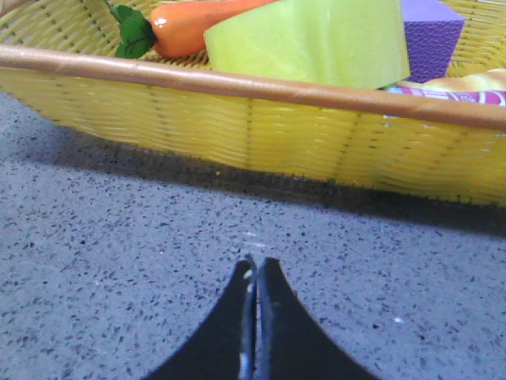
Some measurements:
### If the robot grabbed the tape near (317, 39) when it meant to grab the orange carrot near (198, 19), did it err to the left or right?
Right

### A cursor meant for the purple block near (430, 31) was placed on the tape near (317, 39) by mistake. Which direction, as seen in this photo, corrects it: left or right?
Right

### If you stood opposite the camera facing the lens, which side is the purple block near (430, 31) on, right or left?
Left

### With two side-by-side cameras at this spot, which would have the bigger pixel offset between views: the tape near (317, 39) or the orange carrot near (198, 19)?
The tape

